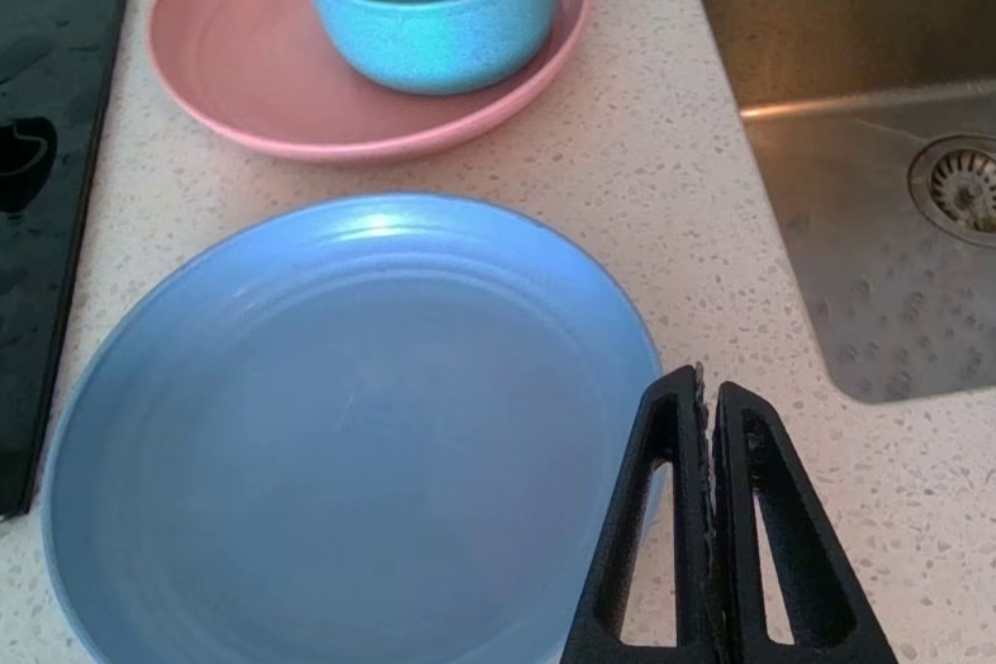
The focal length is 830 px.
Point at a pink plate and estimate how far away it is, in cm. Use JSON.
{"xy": [254, 71], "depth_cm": 38.8}
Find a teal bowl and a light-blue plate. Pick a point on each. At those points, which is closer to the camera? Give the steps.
Teal bowl: at (434, 29), depth: about 33.7 cm
Light-blue plate: at (344, 432), depth: about 30.0 cm
Depths: 30.0 < 33.7
Answer: light-blue plate
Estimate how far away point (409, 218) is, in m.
0.322
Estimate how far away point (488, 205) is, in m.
0.316
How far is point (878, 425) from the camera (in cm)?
30.5
